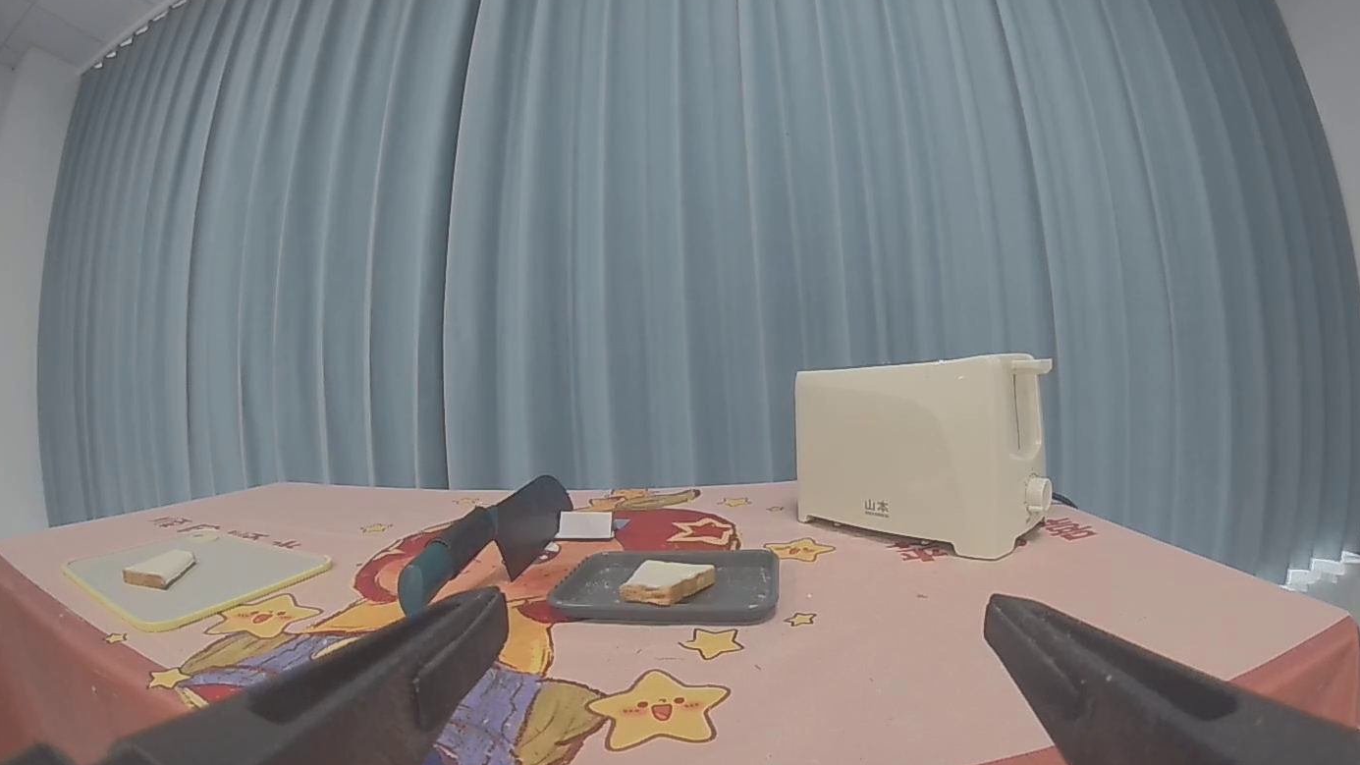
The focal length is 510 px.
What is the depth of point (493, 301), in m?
1.264
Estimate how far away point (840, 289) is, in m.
1.244
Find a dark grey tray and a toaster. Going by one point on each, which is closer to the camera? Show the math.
Dark grey tray: at (746, 603), depth ~ 32.2 cm
Toaster: at (937, 446), depth ~ 39.7 cm
Depths: 32.2 < 39.7
Closer to the camera: dark grey tray
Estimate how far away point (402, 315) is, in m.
1.226
